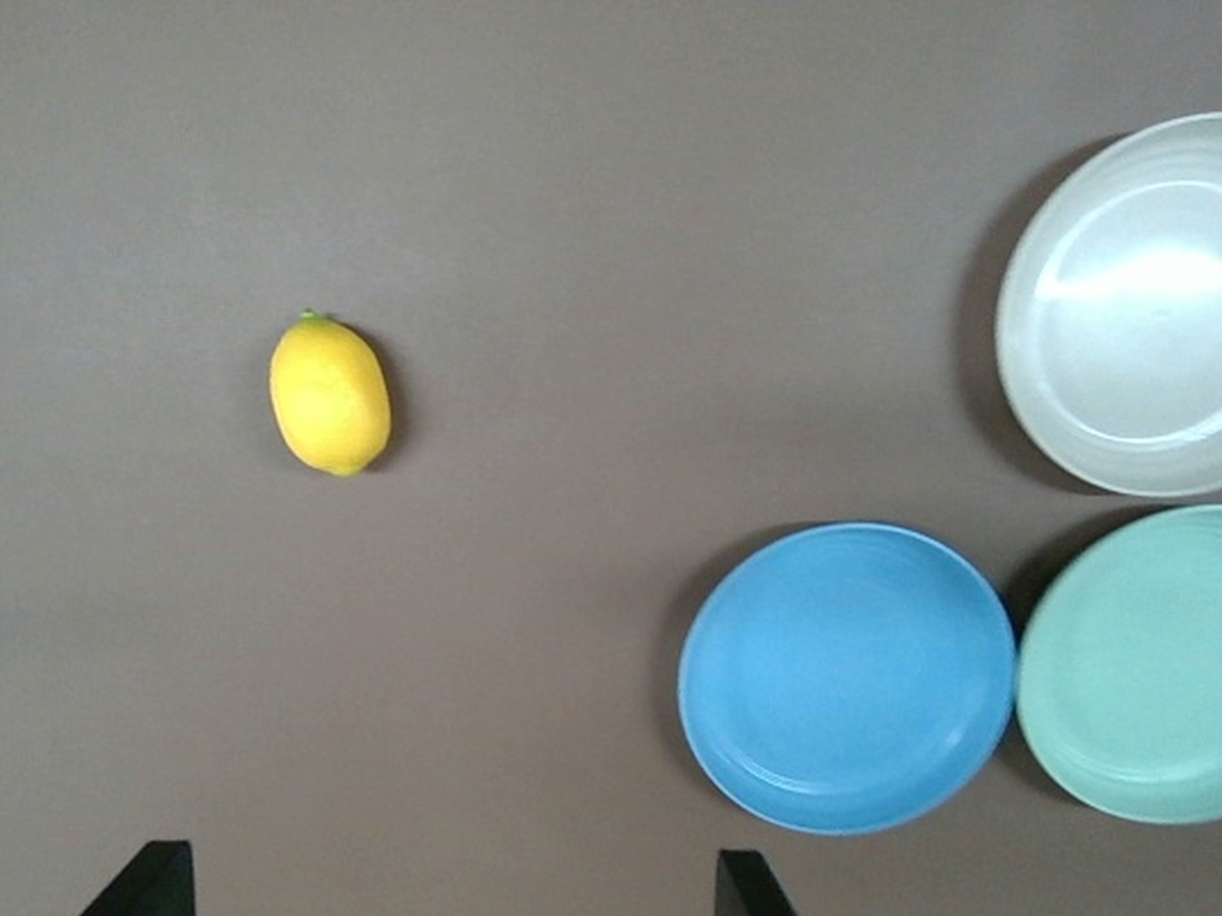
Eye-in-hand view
[request] Tell me the distance from the viewpoint to the beige-white plate seen at <1127, 307>. Report lengths in mm.
[reply] 488 mm
[request] Would you say the yellow lemon is wider than 100 mm?
[reply] no
[request] Estimate the true distance between the empty blue plate seen at <846, 679> and the mint green plate seen at <1145, 663>. Report lengths in mm.
[reply] 181 mm
[request] How long is the yellow lemon, measured along its longest visible side (mm)?
[reply] 90 mm
[request] Width of the empty blue plate seen at <846, 679> please. Report lengths in mm.
[reply] 203 mm
[request] Camera-wise, the empty blue plate seen at <846, 679> or the yellow lemon, which is closer?
[reply] the yellow lemon
[request] What is the depth value of the mint green plate seen at <1145, 663> (mm)?
[reply] 537 mm
[request] how far is it the yellow lemon seen at <330, 398> to the beige-white plate seen at <1127, 307>
Report lengths in mm.
[reply] 443 mm
